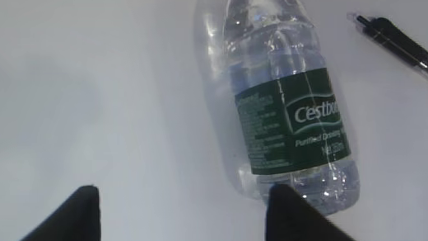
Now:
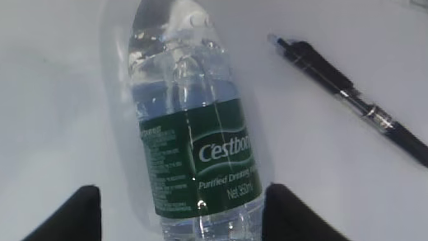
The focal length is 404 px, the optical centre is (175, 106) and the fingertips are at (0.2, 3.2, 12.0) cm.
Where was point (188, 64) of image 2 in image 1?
[279, 39]
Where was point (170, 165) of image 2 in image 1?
[268, 127]
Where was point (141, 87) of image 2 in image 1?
[236, 62]
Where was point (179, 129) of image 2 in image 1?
[276, 95]
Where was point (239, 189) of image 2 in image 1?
[332, 147]
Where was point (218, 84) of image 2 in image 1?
[307, 55]
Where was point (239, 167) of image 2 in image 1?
[331, 128]
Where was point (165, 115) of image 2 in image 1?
[261, 83]
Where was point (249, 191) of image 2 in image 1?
[341, 149]
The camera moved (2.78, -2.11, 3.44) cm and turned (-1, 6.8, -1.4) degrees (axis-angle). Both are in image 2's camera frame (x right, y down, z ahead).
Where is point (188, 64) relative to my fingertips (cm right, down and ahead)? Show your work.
In image 1: (279, 39)
Lens distortion: small
Corrected for the turn = (279, 39) rotated by (1, -6.8, 1.4) degrees = (231, 35)
Disparity in x = 231 − 188 = 43 px
Pixels from centre = 231 − 175 = 56 px
Depth = (focal length × move right − pixels from centre × move ahead) / disparity = (404 × 2.78 − 56 × 3.44) / 43 = (1123.12 − 192.64) / 43 = 930.48 / 43 = 21.6 cm
Right of the camera = (x − centre x) × depth / focal length = (188 − 175) × 21.6 / 404 = 0.7 cm
Down from the camera = (y − centre y) × depth / focal length = (64 − 106) × 21.6 / 404 = -2.2 cm
From the fingertips = (right, down, depth) − fingertips = (0.7, -2.2, 21.6) − (0.2, 3.2, 12.0) = (0.5, -5.4, 9.6) cm
If I closed now, would that point be between the fingertips? no
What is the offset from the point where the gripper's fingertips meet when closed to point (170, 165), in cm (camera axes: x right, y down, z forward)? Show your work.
In image 1: (268, 127)
Lens distortion: small
Corrected for the turn = (268, 127) rotated by (1, -6.8, 1.4) degrees = (218, 121)
Disparity in x = 218 − 170 = 48 px
Pixels from centre = 218 − 175 = 43 px
Depth = (focal length × move right − pixels from centre × move ahead) / disparity = (404 × 2.78 − 43 × 3.44) / 48 = (1123.12 − 147.92) / 48 = 975.2 / 48 = 20.3 cm
Right of the camera = (x − centre x) × depth / focal length = (170 − 175) × 20.3 / 404 = -0.3 cm
Down from the camera = (y − centre y) × depth / focal length = (165 − 106) × 20.3 / 404 = 3.0 cm
From the fingertips = (right, down, depth) − fingertips = (-0.3, 3.0, 20.3) − (0.2, 3.2, 12.0) = (-0.5, -0.2, 8.3) cm
If I closed now, would that point be between the fingertips? no
